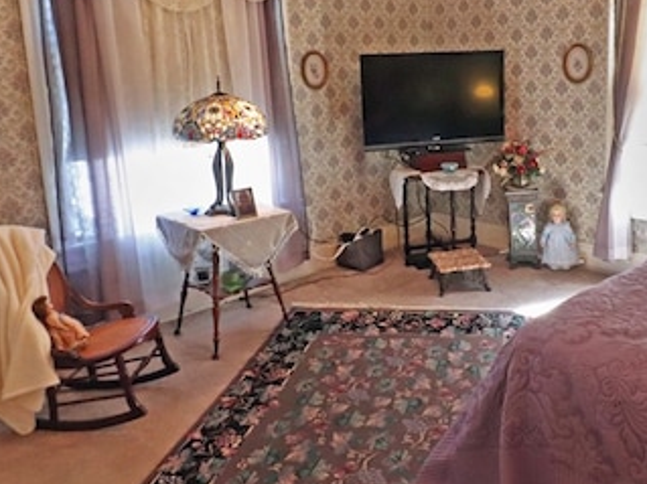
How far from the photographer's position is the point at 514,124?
4.53 m

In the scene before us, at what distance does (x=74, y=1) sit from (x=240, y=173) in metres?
1.42

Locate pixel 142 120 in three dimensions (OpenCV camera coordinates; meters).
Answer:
(-1.06, -0.75, 3.77)

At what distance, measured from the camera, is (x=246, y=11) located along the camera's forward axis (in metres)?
3.99

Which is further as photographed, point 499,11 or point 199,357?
point 499,11

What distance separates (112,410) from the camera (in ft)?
10.1

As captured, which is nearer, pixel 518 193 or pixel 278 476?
pixel 278 476

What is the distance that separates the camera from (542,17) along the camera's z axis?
4121mm

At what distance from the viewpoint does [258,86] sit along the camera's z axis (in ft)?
13.5

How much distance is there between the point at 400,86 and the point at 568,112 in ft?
4.09

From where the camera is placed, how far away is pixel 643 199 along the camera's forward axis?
3837mm

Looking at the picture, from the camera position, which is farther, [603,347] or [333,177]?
[333,177]

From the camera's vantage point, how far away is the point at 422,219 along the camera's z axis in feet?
17.1

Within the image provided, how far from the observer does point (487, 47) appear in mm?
4541

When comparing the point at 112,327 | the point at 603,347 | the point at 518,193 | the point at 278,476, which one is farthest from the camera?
the point at 518,193

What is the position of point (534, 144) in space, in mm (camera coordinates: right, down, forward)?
(1625, -747, 4428)

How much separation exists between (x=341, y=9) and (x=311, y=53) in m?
0.45

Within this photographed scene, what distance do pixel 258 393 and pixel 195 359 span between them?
0.59m

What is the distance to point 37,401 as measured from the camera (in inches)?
114

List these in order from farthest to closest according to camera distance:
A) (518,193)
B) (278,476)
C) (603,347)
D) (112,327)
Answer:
1. (518,193)
2. (112,327)
3. (278,476)
4. (603,347)

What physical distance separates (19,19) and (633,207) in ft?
12.7

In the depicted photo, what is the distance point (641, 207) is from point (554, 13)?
1515mm

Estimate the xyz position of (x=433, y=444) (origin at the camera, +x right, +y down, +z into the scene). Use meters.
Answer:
(0.46, 0.81, 2.52)
